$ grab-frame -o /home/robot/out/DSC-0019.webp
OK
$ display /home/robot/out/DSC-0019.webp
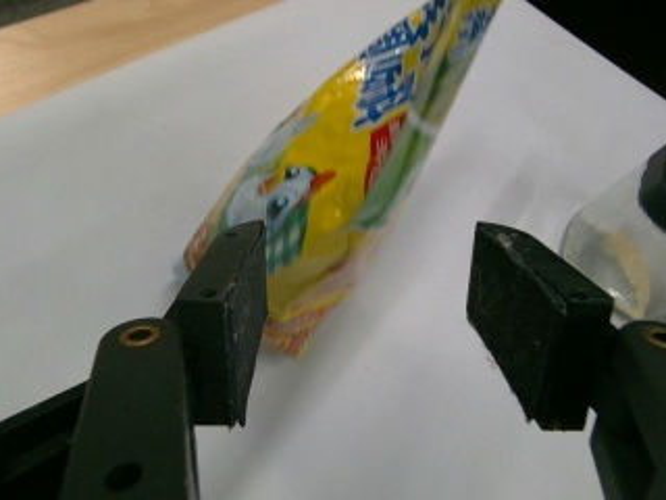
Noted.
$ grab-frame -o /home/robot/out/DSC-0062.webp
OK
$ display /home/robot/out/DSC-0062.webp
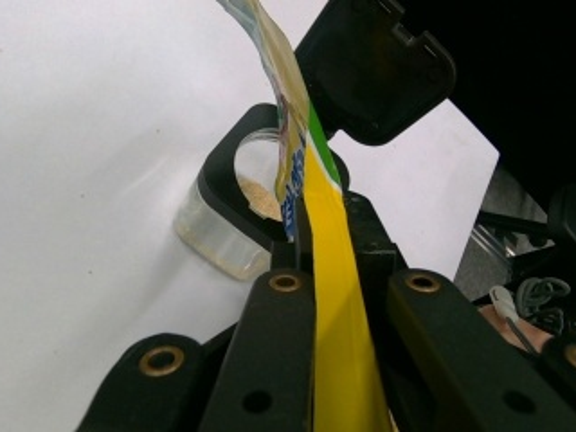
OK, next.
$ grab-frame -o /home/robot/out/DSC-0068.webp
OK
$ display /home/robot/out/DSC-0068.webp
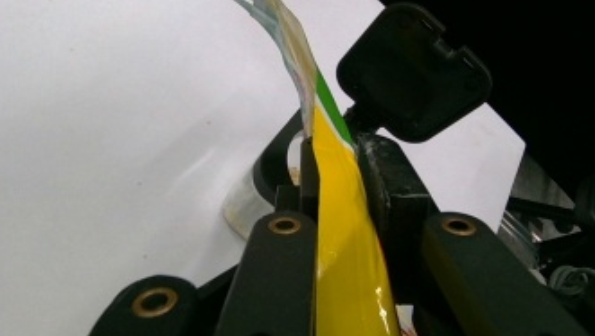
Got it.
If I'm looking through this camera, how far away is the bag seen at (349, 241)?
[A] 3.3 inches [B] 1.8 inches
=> A
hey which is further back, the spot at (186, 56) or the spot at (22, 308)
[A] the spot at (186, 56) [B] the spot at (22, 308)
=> A
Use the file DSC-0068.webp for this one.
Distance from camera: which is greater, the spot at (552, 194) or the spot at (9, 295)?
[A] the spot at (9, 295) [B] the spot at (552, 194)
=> B
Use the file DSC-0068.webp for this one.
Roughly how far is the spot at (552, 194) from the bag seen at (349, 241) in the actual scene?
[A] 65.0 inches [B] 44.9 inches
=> A
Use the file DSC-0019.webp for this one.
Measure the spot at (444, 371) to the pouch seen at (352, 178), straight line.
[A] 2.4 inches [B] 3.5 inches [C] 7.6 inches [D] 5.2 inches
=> D
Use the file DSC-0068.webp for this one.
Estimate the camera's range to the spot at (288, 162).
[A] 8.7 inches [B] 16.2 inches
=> A
